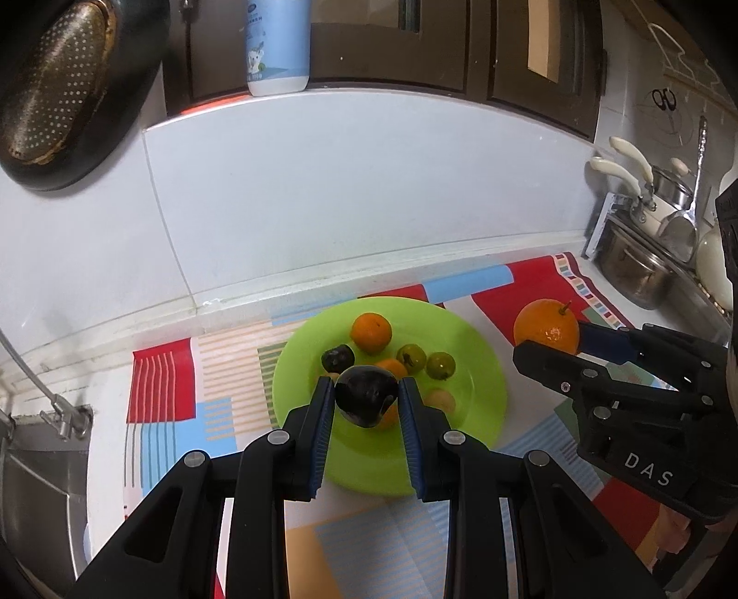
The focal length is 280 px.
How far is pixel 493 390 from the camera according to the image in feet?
0.795

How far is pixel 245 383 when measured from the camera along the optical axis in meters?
0.262

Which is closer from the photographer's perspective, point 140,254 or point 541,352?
point 541,352

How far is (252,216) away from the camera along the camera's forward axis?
24.6cm

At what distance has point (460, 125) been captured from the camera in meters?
0.249

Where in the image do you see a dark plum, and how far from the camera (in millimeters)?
[365,400], 114 millimeters

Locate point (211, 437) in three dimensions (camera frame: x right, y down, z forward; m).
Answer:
(-0.143, 0.116, 0.215)

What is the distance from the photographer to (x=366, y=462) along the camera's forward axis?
0.199m

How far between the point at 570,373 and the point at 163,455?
313mm

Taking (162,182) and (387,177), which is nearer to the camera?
(162,182)

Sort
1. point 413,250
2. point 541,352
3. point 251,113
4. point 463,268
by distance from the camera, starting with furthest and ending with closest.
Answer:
1. point 463,268
2. point 413,250
3. point 251,113
4. point 541,352

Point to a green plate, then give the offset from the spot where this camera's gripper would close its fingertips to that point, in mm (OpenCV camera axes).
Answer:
(480,396), offset (108, 44, 112)

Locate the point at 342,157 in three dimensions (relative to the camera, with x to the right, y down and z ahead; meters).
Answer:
(-0.022, -0.147, 0.240)

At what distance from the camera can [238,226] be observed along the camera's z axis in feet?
0.809

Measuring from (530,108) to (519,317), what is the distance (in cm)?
41.8

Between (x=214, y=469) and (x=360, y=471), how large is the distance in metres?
0.153

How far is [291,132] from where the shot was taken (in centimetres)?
20.7

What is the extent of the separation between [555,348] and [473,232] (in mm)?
277

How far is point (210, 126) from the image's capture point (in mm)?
174
